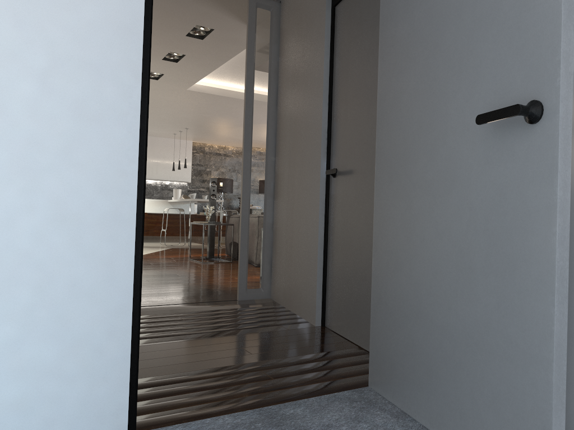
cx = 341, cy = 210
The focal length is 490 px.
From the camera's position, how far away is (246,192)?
157 inches

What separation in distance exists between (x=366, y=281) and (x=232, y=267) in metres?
4.24

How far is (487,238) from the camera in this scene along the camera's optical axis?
1380 millimetres

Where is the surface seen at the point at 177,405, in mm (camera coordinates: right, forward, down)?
(-581, 1751, 693)

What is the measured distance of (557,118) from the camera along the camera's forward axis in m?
1.17

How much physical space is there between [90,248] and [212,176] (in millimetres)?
11788

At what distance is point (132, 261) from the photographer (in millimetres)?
1461

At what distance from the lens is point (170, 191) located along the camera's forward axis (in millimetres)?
12222

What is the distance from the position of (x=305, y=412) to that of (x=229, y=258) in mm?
6255

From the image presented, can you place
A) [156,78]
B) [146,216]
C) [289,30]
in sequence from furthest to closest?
1. [146,216]
2. [156,78]
3. [289,30]

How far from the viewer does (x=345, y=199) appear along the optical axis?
9.48 feet

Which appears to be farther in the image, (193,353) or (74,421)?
(193,353)

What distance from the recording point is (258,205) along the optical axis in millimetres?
4071

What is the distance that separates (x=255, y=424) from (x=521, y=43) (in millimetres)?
1400

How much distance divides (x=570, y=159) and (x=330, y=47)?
7.41 feet

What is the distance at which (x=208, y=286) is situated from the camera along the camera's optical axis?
185 inches

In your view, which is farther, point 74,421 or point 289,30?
point 289,30

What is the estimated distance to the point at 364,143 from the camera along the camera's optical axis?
2672mm

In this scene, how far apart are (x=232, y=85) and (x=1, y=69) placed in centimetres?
657

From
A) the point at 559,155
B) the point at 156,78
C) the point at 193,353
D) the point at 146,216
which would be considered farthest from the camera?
the point at 146,216

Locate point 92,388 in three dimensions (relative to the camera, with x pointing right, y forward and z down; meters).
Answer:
(-0.71, 1.40, 0.51)

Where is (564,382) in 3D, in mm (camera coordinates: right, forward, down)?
(526, 1165, 407)
